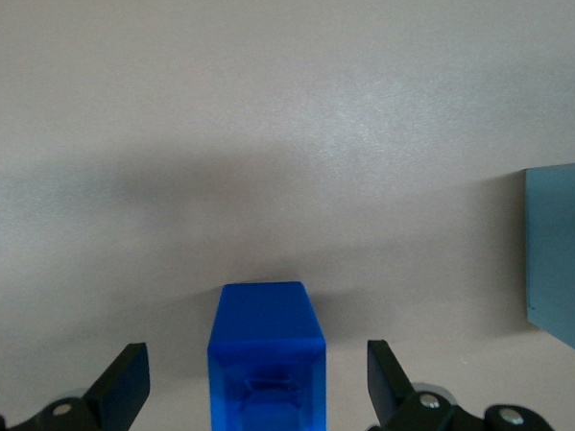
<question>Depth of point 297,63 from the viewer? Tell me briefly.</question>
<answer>19.1 centimeters.</answer>
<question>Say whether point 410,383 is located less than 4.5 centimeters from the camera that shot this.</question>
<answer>no</answer>
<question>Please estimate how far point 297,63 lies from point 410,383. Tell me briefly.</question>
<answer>roughly 15.6 centimeters</answer>
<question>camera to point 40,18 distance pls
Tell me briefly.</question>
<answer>About 18.2 centimeters.</answer>
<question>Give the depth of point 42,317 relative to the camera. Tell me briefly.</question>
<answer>Somewhere near 20.5 centimeters.</answer>
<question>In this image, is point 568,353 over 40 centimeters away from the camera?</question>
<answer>no</answer>
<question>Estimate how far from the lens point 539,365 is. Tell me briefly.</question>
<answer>Estimated at 22.3 centimeters.</answer>
